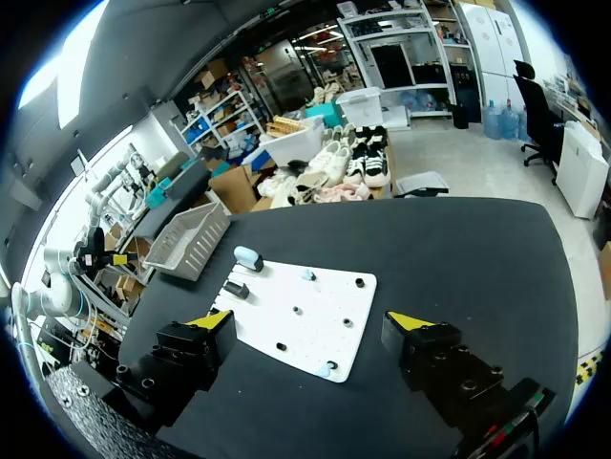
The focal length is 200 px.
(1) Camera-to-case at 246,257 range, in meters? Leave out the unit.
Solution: 0.35
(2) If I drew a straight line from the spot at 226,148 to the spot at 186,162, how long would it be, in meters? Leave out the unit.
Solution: 0.88
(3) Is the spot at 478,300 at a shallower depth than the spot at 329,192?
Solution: yes
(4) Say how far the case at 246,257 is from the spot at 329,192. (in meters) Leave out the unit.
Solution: 0.53
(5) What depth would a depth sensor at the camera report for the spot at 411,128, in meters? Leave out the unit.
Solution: 2.21
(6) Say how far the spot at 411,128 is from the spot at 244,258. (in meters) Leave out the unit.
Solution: 2.86
